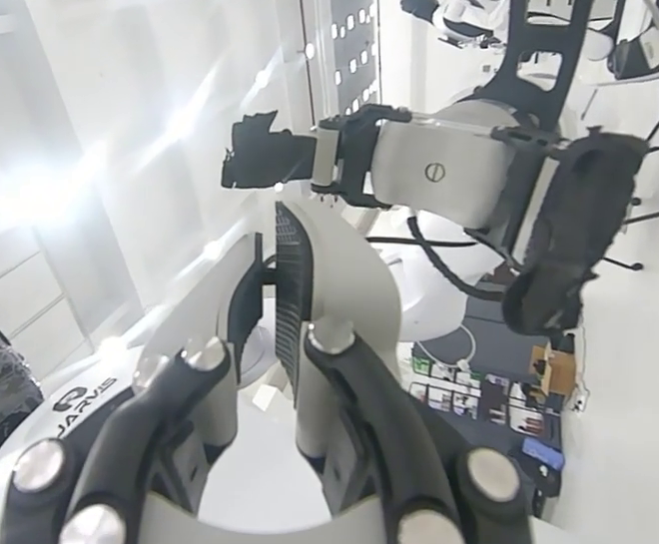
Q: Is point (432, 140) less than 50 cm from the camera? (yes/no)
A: Yes.
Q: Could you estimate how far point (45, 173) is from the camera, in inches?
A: 164.0
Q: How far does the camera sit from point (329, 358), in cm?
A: 8.8
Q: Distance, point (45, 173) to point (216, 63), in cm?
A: 275.0
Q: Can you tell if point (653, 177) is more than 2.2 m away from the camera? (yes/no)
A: Yes.
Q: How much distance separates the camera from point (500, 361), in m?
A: 5.387
